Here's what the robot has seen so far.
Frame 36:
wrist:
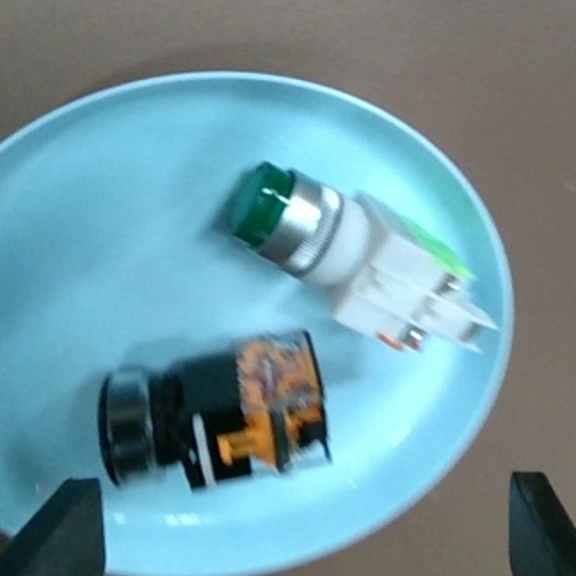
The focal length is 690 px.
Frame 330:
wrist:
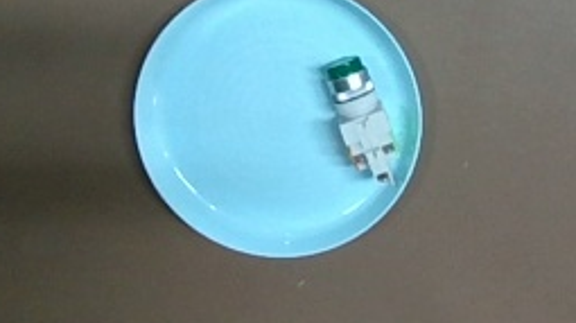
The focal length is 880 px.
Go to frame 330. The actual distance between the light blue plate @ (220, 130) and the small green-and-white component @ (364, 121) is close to 4.0 inches.
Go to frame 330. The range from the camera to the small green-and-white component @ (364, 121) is 21.4 inches.
